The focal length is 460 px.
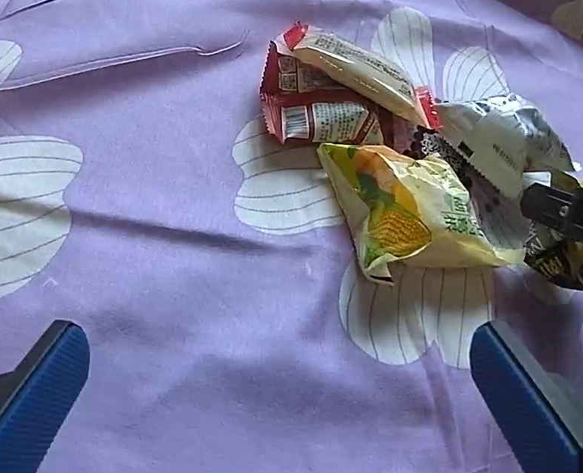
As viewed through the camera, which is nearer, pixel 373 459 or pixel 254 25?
pixel 373 459

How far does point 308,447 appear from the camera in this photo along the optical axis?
15.4 centimetres

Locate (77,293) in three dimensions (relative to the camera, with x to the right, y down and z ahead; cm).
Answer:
(-7.7, 2.2, 15.4)

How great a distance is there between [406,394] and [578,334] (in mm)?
126

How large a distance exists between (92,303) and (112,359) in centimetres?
2.2

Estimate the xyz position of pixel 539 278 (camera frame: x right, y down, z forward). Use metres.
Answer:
(0.140, 0.026, 0.233)

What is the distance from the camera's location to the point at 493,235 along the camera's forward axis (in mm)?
240

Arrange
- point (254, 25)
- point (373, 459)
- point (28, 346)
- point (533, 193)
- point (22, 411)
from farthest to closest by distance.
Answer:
point (254, 25)
point (533, 193)
point (373, 459)
point (28, 346)
point (22, 411)

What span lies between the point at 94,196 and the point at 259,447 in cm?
11.6

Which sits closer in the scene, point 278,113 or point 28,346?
point 28,346

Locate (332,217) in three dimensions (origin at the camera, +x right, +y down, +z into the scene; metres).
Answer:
(0.019, -0.008, 0.209)

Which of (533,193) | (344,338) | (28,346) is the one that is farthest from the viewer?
(533,193)

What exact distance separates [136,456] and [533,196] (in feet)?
0.67

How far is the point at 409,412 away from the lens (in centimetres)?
17.2

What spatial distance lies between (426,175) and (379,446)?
11.9 centimetres

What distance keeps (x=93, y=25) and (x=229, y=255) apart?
0.472 ft

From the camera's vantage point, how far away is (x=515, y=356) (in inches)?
3.59

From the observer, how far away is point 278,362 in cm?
16.7

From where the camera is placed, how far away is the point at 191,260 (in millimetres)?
177

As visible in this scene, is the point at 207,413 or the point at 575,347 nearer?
the point at 207,413

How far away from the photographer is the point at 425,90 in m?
0.27

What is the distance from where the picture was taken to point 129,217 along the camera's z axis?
176 millimetres

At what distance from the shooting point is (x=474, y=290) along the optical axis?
0.705 feet
